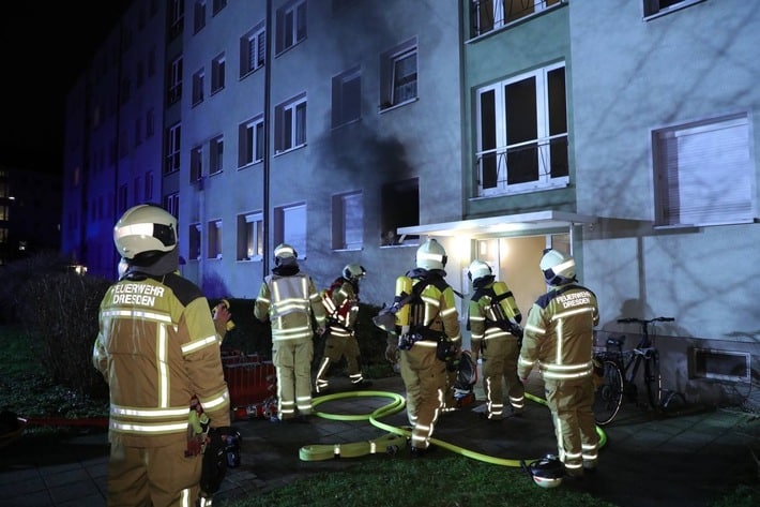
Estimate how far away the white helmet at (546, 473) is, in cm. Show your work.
Edge pixels: (532, 480), (562, 465)
True span ≈ 27.9 cm
Span in the image = √((562 - 532)² + (480 - 465)²) = 34 px
Focal length ≈ 510 px
Distance = focal length × true span / span in the image = 510 × 27.9 / 34 = 418.5 cm
